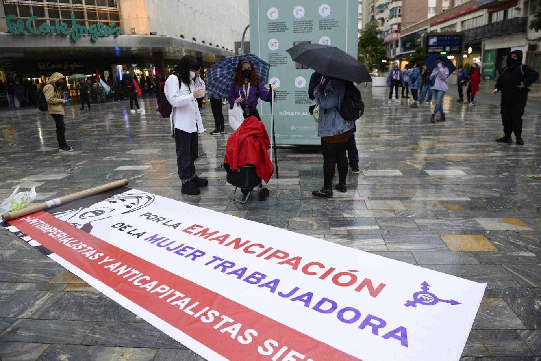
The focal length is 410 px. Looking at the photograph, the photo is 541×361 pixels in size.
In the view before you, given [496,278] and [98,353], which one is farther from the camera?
[496,278]

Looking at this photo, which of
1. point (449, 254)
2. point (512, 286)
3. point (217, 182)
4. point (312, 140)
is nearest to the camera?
point (512, 286)

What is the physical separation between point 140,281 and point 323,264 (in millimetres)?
1518

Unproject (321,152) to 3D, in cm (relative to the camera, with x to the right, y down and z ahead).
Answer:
(102, -56, 820)

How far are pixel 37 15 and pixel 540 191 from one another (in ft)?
87.4

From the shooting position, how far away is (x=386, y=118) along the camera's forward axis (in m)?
13.2

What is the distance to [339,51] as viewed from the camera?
482 cm

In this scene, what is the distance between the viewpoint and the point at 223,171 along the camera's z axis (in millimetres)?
6863

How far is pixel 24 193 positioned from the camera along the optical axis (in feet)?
16.9

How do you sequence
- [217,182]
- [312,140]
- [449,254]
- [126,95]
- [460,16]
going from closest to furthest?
[449,254] → [217,182] → [312,140] → [126,95] → [460,16]

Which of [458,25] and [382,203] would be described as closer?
[382,203]

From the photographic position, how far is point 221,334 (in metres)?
2.62

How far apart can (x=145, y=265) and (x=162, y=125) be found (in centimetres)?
1036

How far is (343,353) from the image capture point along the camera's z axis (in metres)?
2.43

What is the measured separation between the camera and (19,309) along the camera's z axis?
9.85 feet

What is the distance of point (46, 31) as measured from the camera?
73.5ft

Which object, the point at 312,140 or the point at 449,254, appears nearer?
the point at 449,254

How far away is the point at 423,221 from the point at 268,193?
6.32 feet

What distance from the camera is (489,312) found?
9.12 feet

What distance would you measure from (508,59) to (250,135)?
19.3 ft

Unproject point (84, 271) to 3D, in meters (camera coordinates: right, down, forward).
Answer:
(-1.59, 0.78, 3.49)

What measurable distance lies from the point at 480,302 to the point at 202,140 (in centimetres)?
795

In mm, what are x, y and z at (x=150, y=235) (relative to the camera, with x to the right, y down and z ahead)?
(-1230, 567, 4180)
